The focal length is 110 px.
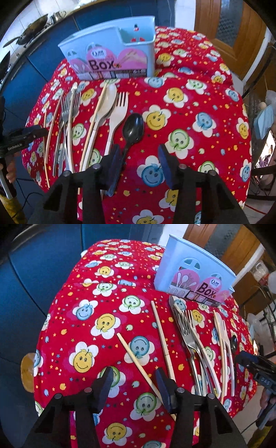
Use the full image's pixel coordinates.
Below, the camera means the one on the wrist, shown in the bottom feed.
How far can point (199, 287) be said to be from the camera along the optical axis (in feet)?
0.516

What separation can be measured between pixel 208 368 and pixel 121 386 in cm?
13.9

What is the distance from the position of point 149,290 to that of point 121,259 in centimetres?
13.6

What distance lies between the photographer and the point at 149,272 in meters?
0.202

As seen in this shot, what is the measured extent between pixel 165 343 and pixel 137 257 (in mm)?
246

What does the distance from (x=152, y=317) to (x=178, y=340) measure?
52mm

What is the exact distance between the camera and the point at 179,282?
15.6 cm

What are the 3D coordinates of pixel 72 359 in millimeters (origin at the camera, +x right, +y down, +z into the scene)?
(-79, 22, 116)

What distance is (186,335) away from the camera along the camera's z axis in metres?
0.147

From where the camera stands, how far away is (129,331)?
14.2 centimetres

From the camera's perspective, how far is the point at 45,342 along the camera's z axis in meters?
0.112

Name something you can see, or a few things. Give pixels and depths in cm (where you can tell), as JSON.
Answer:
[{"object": "light blue utensil box", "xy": [190, 271], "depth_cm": 13.1}, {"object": "black spoon", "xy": [233, 342]}]

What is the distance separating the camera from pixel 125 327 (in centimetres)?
14.2

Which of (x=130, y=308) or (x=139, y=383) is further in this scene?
(x=130, y=308)

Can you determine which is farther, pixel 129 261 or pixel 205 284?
pixel 129 261

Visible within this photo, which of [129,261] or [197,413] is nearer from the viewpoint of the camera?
[197,413]

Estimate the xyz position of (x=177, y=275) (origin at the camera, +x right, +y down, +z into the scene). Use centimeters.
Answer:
(7.1, -11.1, 14.3)

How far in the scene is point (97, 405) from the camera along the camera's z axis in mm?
64
